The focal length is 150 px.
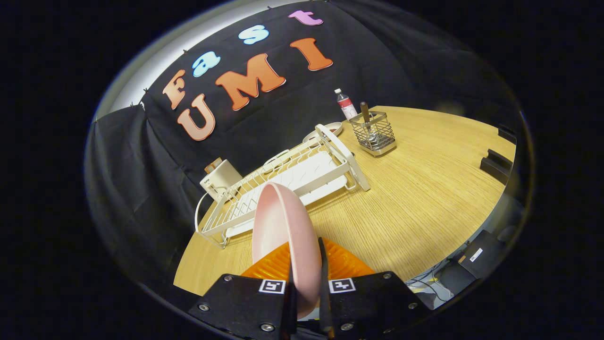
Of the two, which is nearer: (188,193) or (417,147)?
(417,147)

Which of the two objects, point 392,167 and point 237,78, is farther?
point 237,78

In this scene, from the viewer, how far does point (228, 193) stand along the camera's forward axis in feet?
1.583

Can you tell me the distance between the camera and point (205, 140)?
2.666ft

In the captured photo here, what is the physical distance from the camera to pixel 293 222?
0.106 m

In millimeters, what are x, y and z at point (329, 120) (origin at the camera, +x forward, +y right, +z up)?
(800, 135, 357)

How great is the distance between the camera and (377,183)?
278 millimetres

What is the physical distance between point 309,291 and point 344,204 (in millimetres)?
226

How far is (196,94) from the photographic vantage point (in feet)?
2.129

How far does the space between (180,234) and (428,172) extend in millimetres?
1183

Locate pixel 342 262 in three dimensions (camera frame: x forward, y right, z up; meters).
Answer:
(0.091, 0.026, -0.069)

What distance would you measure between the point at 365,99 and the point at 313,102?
1.016 ft

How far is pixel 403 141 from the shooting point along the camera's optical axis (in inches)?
13.46

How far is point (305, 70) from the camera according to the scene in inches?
25.53

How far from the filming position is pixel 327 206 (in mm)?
303

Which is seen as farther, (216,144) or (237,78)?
(216,144)

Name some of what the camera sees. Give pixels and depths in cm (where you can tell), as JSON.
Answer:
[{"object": "spoon", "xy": [365, 115]}, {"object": "small white dish", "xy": [337, 128]}, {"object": "wire basket", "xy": [373, 133]}, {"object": "bottle", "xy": [346, 103], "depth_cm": 59.6}, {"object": "pink plate", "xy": [282, 226]}, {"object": "white wire dish rack", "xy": [288, 179]}]

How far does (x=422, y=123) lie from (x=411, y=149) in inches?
6.80
